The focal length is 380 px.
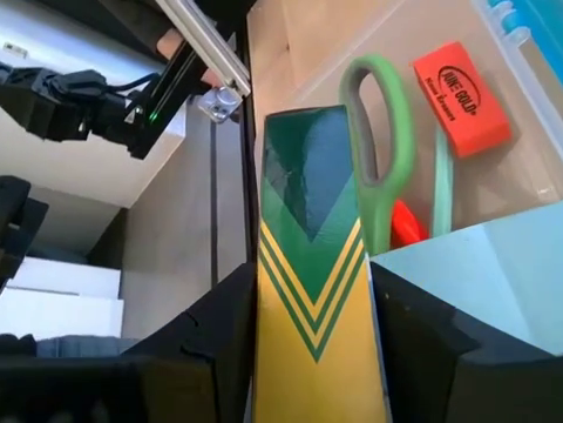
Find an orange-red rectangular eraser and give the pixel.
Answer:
[462, 99]

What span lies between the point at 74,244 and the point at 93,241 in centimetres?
17.8

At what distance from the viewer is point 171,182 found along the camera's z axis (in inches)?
108.56

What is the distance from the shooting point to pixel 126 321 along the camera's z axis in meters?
2.90

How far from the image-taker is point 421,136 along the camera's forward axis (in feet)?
0.58

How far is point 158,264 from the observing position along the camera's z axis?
259.9cm

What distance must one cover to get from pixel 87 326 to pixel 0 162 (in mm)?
1352

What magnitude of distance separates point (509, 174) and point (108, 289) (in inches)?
135.55

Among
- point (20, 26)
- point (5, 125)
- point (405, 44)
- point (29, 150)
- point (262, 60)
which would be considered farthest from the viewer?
point (29, 150)

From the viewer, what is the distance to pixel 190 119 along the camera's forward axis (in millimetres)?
2746

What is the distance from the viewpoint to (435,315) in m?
0.07

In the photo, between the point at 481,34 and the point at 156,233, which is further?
the point at 156,233

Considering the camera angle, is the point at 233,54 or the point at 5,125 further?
the point at 5,125

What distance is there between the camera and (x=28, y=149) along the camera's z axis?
2.55m

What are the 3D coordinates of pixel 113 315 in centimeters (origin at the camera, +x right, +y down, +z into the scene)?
(-136.0, 83.8, 303.0)

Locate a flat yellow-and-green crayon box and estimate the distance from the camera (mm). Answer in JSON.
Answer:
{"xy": [313, 270], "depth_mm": 86}

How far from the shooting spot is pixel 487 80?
159mm

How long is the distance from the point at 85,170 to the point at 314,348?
3.14m

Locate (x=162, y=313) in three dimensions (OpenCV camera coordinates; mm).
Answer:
(-747, 636, 2364)
